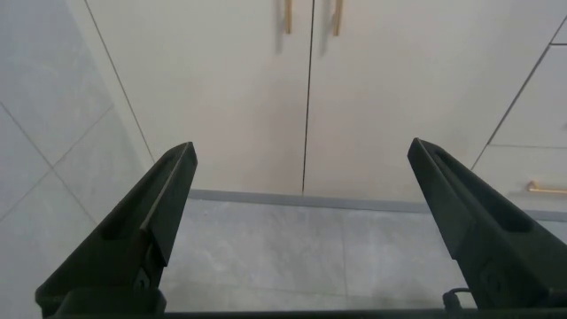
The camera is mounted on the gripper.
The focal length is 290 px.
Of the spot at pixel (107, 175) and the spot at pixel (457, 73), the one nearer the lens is the spot at pixel (457, 73).
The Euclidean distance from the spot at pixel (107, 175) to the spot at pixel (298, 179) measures 457mm.
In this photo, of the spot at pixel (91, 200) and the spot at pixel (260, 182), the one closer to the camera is the spot at pixel (91, 200).
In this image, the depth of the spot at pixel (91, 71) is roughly 582mm.
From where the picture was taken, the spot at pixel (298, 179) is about 778mm away.
